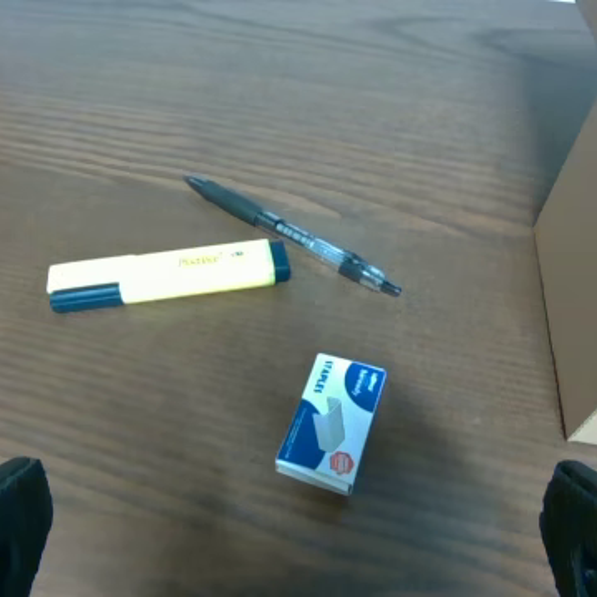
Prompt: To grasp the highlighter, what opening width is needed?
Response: Roughly 2.2cm.

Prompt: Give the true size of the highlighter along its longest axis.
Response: Roughly 11.6cm.

